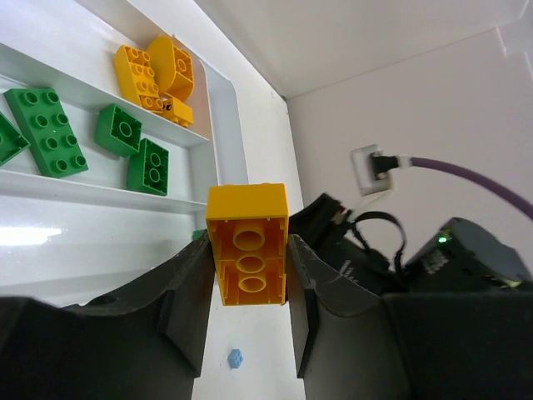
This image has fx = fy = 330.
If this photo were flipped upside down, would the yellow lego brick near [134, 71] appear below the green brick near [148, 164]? yes
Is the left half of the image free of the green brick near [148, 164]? no
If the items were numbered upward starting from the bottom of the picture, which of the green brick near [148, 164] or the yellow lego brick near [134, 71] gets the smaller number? the green brick
